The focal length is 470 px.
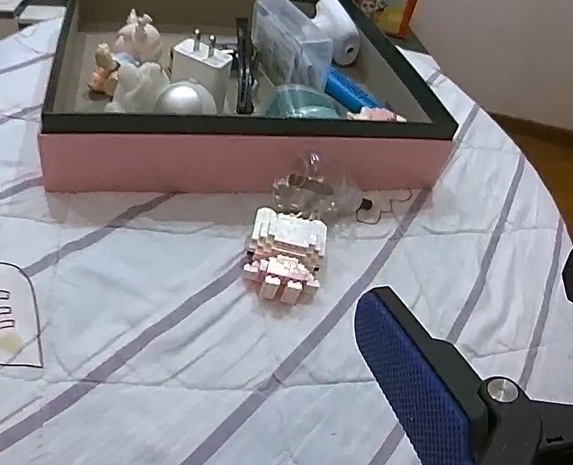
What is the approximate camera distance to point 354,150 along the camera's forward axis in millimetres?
299

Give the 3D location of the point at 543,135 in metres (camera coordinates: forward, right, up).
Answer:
(2.043, 1.311, 0.402)

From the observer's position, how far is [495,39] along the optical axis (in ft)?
5.315

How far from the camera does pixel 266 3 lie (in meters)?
0.367

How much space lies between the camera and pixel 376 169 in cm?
31.9

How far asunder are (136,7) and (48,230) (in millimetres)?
269

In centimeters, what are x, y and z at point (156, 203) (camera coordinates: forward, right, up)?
(27.5, -7.8, 1.7)

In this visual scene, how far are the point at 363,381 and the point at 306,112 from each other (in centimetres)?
16.5

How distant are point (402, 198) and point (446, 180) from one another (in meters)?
0.056

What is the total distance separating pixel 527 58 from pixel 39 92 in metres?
1.961

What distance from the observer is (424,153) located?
323 millimetres

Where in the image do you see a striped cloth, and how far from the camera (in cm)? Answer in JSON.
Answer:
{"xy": [169, 378], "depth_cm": 20.8}

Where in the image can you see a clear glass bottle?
[310,188]

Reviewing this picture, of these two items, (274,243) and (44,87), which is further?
(44,87)

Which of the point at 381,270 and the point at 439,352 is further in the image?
the point at 381,270

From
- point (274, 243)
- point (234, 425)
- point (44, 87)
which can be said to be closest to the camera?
point (234, 425)

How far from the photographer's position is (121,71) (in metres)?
0.272

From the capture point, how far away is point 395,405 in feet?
0.325

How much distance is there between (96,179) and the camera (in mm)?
260

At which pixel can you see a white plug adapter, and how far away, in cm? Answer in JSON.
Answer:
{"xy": [203, 59], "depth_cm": 30.0}
